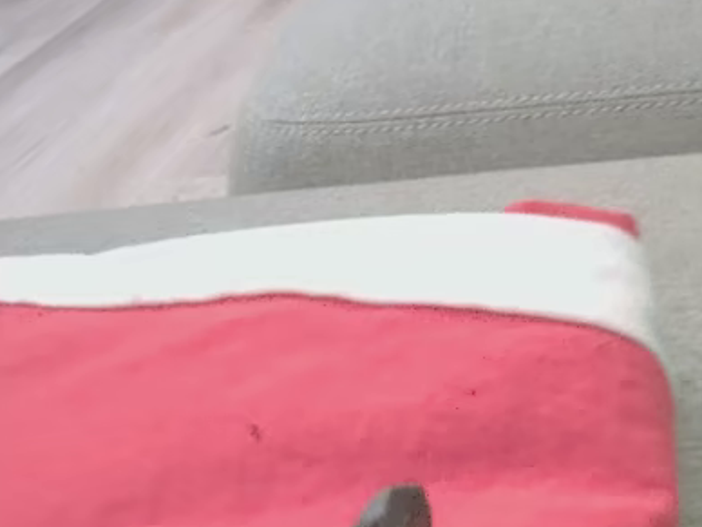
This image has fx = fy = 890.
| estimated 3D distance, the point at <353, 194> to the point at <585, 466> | 19.5 cm |
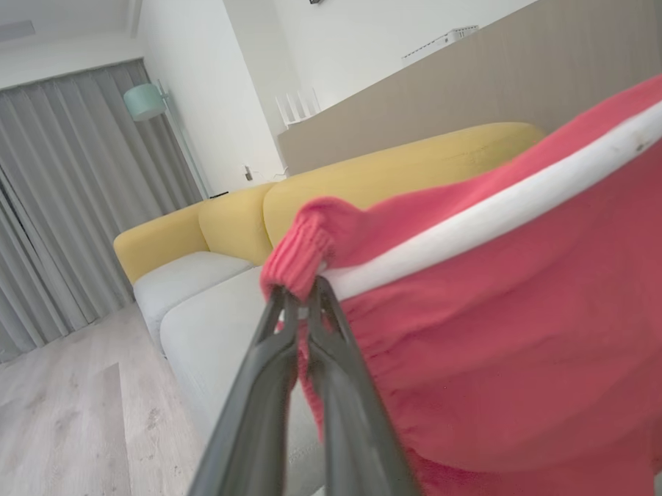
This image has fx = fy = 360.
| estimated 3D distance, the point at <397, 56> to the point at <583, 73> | 78.7 cm |
